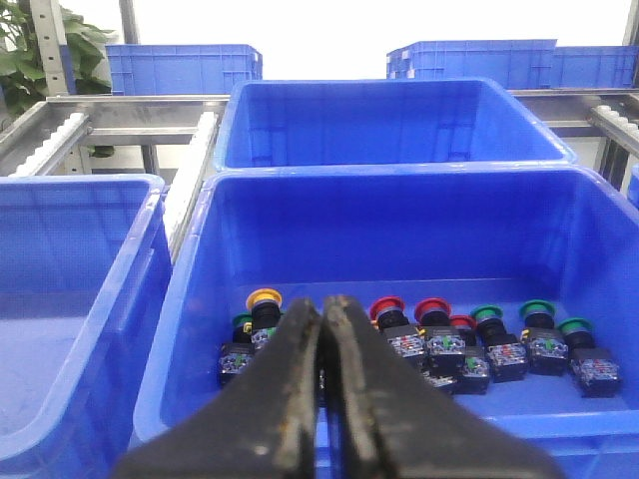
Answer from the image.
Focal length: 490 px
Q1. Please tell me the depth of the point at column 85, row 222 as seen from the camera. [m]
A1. 0.556 m

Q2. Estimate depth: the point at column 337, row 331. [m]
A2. 0.096 m

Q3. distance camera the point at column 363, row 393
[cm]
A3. 7.3 cm

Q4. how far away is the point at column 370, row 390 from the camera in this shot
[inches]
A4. 2.9 in

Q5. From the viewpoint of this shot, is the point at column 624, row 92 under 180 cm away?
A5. Yes

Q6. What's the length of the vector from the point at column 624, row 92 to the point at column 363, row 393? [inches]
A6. 54.5 in

